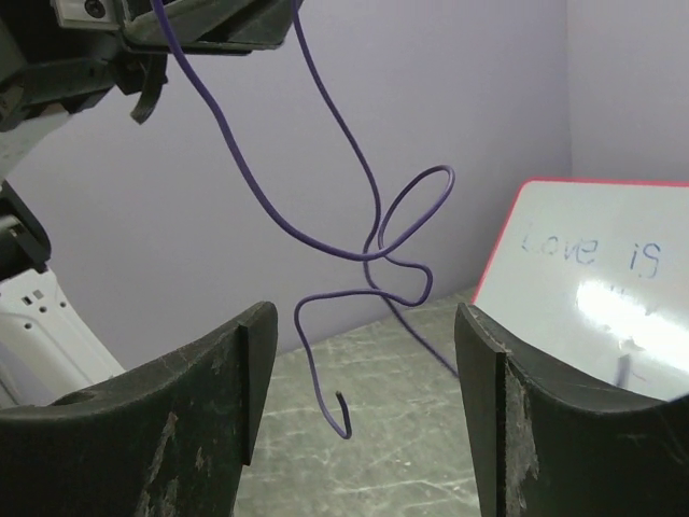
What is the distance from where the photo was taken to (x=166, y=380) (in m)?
0.087

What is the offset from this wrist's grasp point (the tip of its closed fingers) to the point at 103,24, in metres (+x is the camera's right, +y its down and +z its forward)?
(-0.089, -0.098, 0.016)

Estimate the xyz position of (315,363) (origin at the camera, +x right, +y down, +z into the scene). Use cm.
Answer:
(-4.5, 17.4, 78.0)

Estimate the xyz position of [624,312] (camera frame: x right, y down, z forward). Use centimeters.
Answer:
(35.2, 6.8, 55.7)

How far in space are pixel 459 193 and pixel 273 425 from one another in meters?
0.491

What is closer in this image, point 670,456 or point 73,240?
point 670,456

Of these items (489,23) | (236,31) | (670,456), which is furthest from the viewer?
(489,23)

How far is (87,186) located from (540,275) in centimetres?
65.1

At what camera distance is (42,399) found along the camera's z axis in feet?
2.390

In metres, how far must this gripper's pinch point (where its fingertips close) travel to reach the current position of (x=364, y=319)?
0.714

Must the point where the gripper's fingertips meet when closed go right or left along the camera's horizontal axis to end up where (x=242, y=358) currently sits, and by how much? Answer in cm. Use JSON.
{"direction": "left", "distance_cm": 3.1}

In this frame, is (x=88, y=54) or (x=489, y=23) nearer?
(x=88, y=54)

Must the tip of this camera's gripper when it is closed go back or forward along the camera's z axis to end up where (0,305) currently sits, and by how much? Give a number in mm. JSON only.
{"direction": "forward", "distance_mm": 275}

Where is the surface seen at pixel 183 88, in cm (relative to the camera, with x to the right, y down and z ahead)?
(-21.8, -23.1, 65.3)

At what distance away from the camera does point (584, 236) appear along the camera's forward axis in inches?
25.12

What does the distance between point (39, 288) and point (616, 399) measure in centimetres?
49.6

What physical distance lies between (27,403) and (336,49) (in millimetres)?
690

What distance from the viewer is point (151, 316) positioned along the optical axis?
75.7 centimetres

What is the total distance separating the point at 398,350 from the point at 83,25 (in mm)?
658

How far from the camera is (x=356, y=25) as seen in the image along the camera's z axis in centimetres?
68.1

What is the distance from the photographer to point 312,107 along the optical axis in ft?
2.315

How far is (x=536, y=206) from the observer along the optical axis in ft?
2.357

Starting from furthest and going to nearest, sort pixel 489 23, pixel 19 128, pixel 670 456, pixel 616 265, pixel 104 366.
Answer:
pixel 489 23 → pixel 616 265 → pixel 104 366 → pixel 19 128 → pixel 670 456

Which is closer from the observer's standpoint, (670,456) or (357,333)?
(670,456)

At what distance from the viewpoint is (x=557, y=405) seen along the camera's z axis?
62 mm

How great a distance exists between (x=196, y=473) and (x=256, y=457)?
592 mm

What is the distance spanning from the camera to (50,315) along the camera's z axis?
44.8cm
